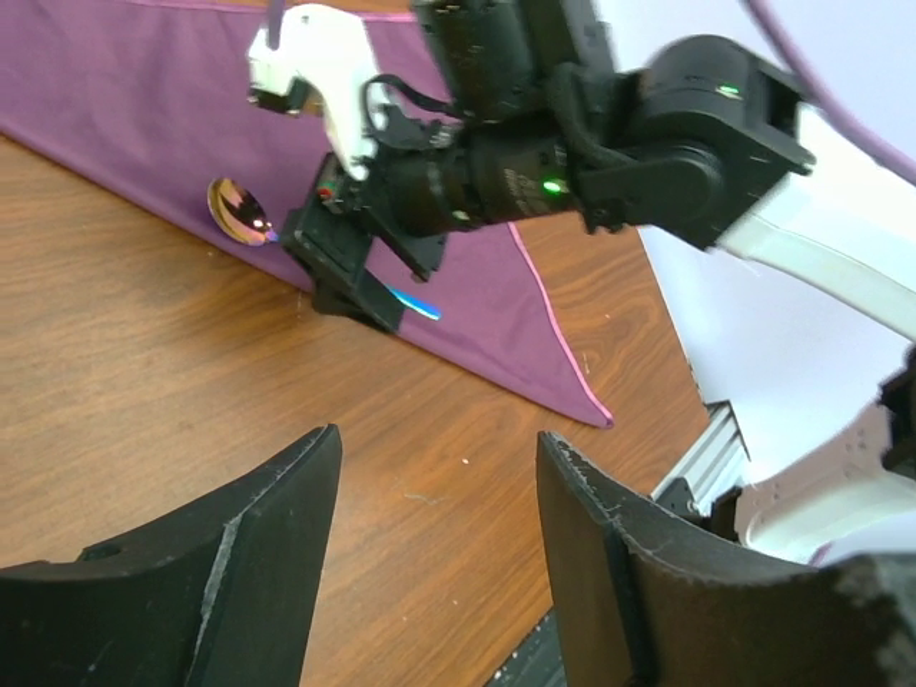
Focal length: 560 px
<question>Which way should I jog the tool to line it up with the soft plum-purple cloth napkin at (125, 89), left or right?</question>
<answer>left</answer>
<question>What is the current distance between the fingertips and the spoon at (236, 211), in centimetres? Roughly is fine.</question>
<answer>29 centimetres</answer>
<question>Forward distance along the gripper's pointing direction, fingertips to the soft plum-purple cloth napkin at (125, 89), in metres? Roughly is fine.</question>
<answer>0.28 metres</answer>
